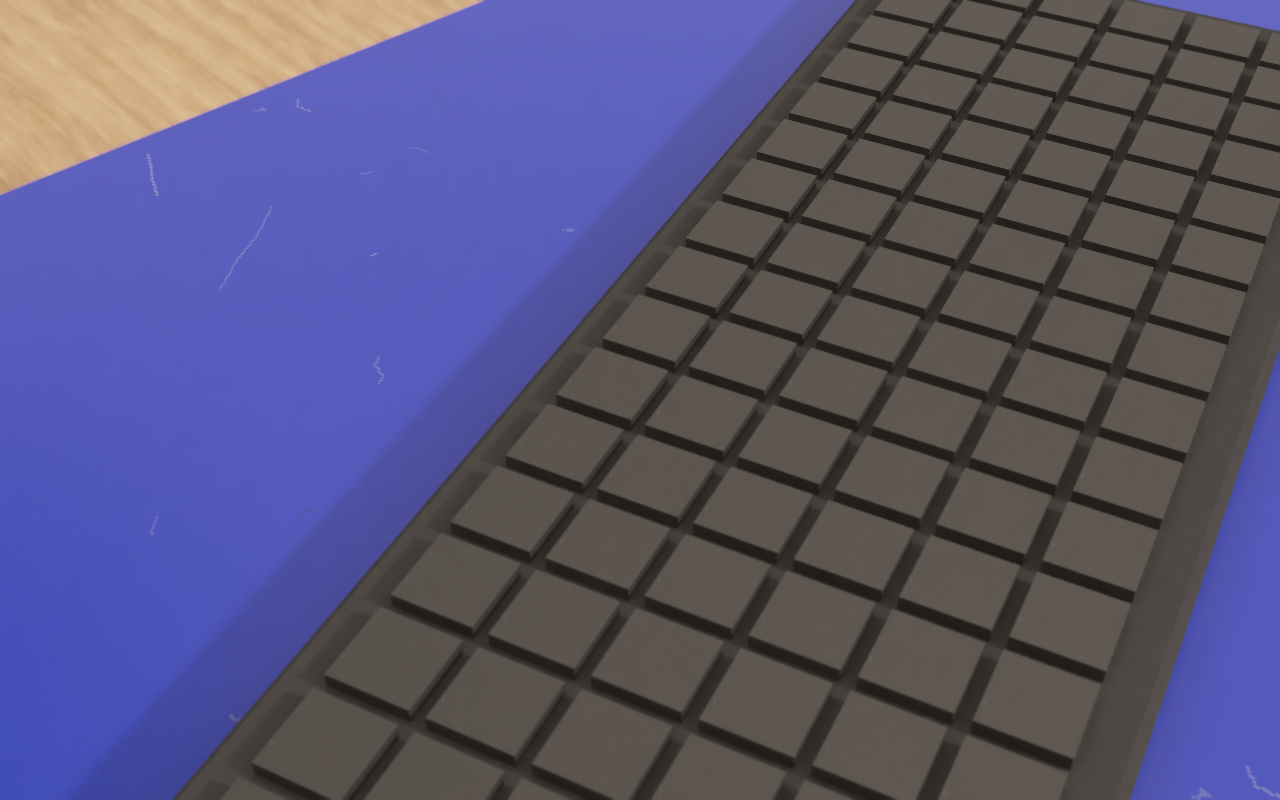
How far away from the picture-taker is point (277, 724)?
25.5 cm

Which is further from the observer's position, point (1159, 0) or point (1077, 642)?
point (1159, 0)

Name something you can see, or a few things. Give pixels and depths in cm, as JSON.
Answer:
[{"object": "keyboard", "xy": [848, 450], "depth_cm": 30.3}]

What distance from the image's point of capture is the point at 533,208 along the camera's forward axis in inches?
15.20

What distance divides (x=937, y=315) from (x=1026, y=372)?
0.03 meters

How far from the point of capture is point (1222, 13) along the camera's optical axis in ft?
1.50

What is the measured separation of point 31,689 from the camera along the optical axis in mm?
278

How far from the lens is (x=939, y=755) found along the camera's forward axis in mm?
251

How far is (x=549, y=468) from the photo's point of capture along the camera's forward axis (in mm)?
295

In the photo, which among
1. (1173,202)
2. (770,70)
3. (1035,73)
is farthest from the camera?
(770,70)

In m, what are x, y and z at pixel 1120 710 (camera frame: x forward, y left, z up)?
(0.258, -0.076, -0.049)

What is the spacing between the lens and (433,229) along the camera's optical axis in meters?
0.38

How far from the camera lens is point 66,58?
191.4cm

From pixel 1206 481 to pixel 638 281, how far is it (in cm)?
12.0

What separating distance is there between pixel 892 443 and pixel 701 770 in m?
0.09

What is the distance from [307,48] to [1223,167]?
5.545 feet

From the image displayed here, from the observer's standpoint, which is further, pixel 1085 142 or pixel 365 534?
pixel 1085 142

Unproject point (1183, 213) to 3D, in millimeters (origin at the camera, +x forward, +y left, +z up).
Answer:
(361, -120, 41)
